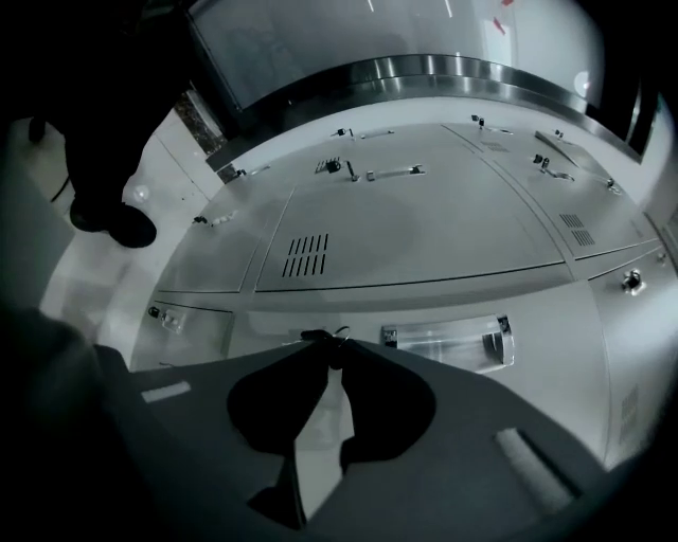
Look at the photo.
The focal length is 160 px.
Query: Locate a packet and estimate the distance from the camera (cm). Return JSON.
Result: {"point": null, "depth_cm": null}
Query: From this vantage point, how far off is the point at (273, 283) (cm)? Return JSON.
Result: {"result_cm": 21.4}
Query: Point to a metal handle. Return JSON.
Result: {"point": [450, 344]}
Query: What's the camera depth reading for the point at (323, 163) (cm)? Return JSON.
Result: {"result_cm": 37.0}
